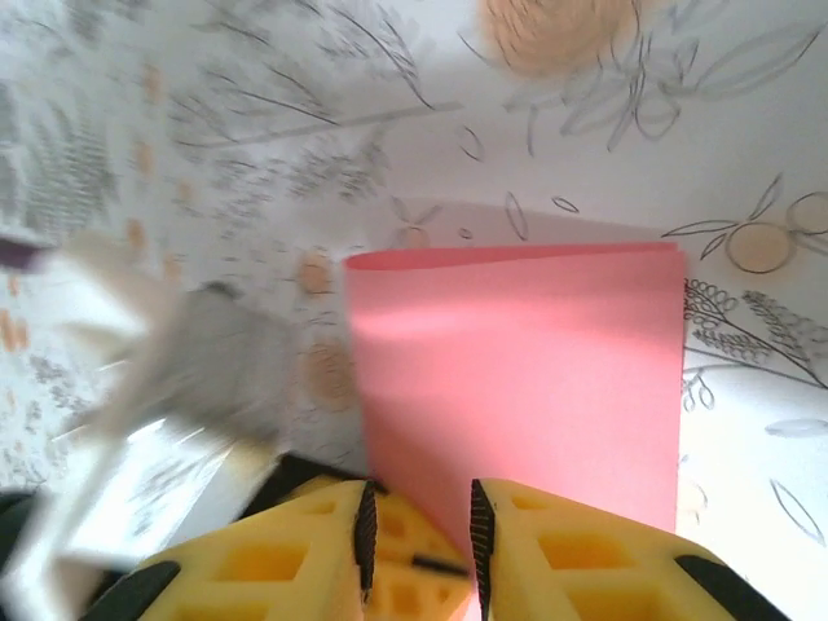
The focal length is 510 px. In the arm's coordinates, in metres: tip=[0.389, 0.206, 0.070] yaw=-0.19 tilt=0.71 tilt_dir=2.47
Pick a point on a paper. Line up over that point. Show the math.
Paper: at (518, 351)
Spot straight below the gripper: (546, 418)
Gap right in the image ≈ -0.008 m
Gap up in the image ≈ 0.018 m
Image right, in the arm's axes = (cos(yaw), sin(yaw)) = (cos(-0.19), sin(-0.19)) = (0.982, -0.189)
Image up, in the arm's axes = (-sin(yaw), cos(yaw)) = (0.189, 0.982)
Move = gap right × image right + gap up × image up = -0.008 × (0.982, -0.189) + 0.018 × (0.189, 0.982) = (-0.004, 0.019) m
Target = tip + move = (0.389, 0.206) + (-0.004, 0.019) = (0.385, 0.225) m
Distance to move = √((-0.004)² + 0.019²) = 0.019 m
Lined up already (within 0.02 m)? 0.019 < 0.02, so yes
